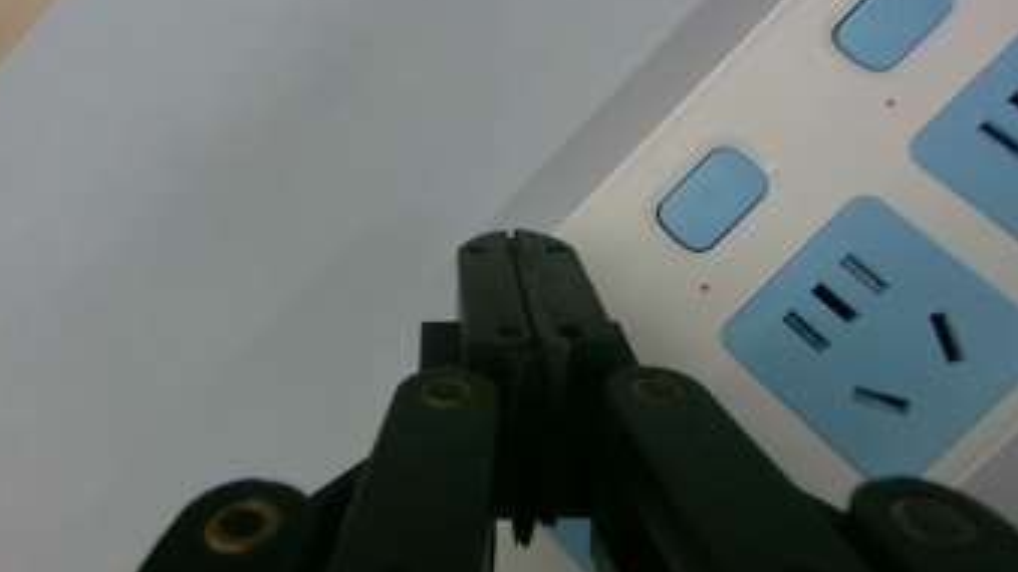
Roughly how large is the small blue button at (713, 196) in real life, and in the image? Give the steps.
Actual size ≈ 1.8 cm
Endpoints: (674, 236), (751, 159)
Size in the image = √((751 - 674)² + (236 - 159)²) = 109 px
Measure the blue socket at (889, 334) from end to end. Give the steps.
Actual size ≈ 3.4 cm
Endpoints: (804, 420), (960, 265)
Size in the image = √((960 - 804)² + (420 - 265)²) = 220 px
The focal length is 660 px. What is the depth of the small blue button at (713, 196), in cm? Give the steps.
Depth = focal length × actual size / size in the image = 660 × 1.8 / 109 = 10.9 cm
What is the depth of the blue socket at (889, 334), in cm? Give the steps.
Depth = focal length × actual size / size in the image = 660 × 3.4 / 220 = 10.2 cm
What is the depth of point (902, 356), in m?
0.10
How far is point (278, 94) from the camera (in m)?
0.17
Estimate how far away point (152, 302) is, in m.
0.17
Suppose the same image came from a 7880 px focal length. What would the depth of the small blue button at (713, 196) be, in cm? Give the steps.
Depth = focal length × actual size / size in the image = 7880 × 1.8 / 109 = 130.1 cm
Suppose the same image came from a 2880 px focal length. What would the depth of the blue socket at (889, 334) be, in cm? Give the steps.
Depth = focal length × actual size / size in the image = 2880 × 3.4 / 220 = 44.5 cm
